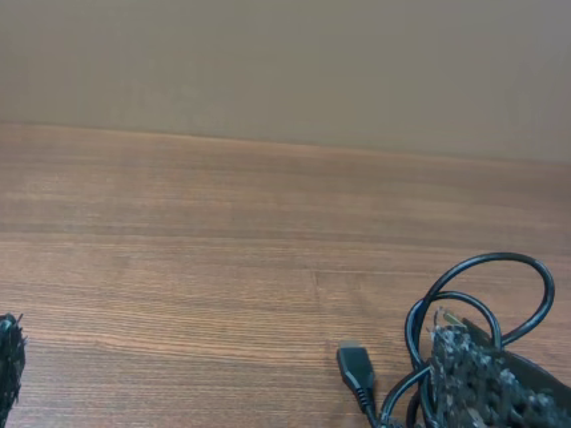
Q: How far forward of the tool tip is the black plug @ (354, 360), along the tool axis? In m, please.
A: 0.137 meters ahead.
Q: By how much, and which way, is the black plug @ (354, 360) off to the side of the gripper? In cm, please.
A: Roughly 8.0 centimeters to the right for the black plug @ (354, 360).
